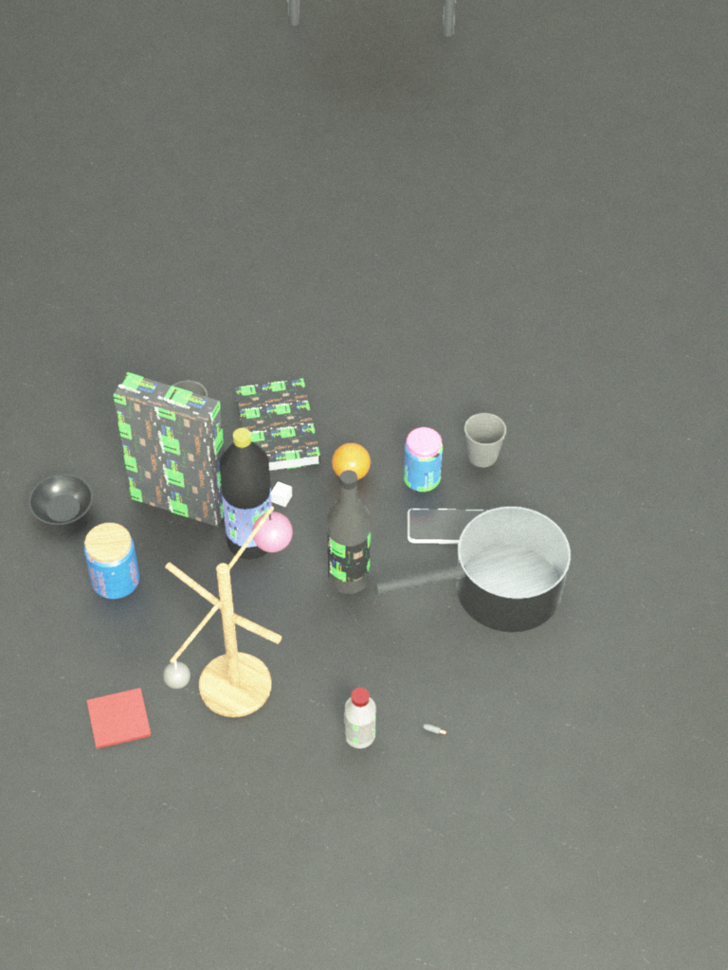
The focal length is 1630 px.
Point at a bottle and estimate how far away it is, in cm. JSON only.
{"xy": [244, 492], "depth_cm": 285.8}
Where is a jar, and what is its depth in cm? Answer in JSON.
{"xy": [423, 459], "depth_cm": 304.1}
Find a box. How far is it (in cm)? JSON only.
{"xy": [172, 447], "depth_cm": 292.0}
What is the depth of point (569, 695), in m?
2.85
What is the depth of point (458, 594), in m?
2.97
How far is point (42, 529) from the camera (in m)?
3.06
